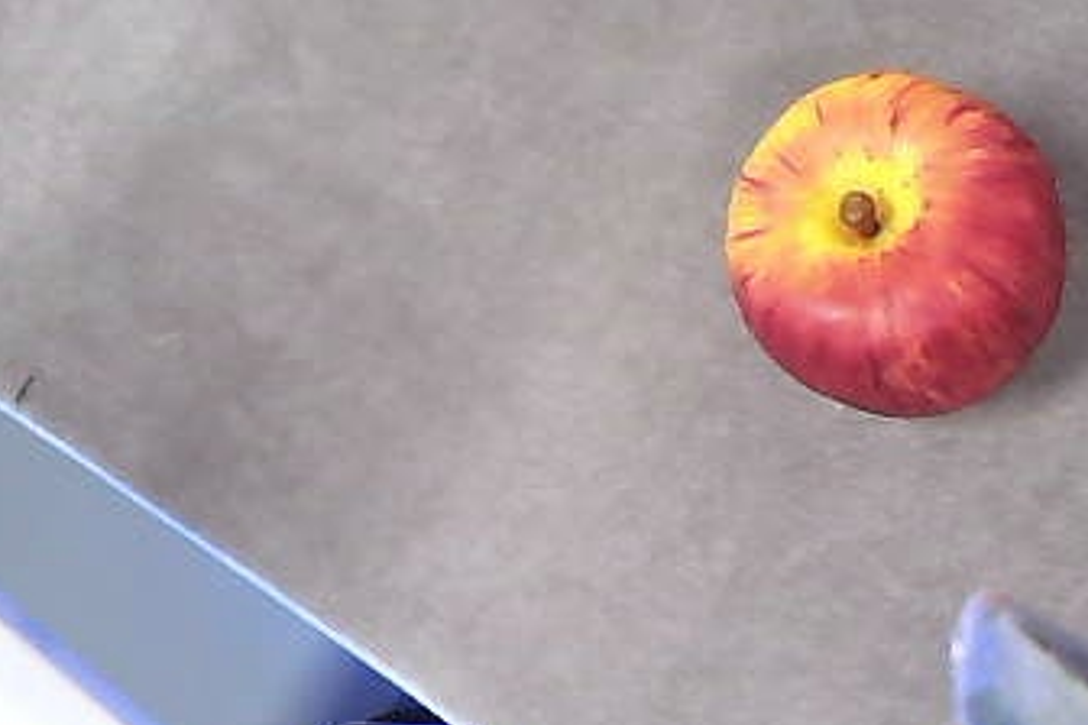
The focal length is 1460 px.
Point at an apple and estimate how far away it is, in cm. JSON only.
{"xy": [898, 247], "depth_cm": 29.4}
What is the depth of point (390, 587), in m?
0.38
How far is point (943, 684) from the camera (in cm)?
32.2
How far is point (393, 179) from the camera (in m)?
0.42
